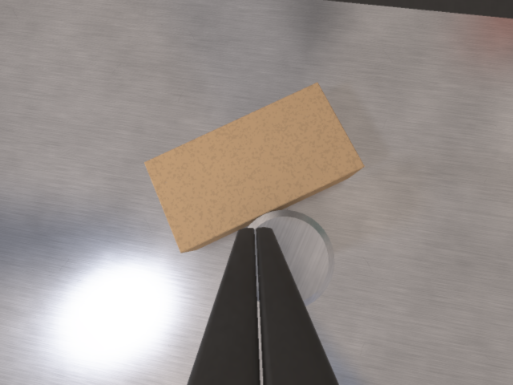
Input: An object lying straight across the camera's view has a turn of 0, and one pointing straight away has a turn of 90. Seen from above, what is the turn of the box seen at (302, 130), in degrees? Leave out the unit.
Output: 25
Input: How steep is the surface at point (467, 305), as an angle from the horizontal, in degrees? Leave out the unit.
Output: 0
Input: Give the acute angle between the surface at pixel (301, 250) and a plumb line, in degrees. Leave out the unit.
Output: 90
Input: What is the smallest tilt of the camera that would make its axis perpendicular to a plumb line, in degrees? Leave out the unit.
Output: 80
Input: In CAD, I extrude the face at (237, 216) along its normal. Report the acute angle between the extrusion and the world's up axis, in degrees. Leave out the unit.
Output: 0
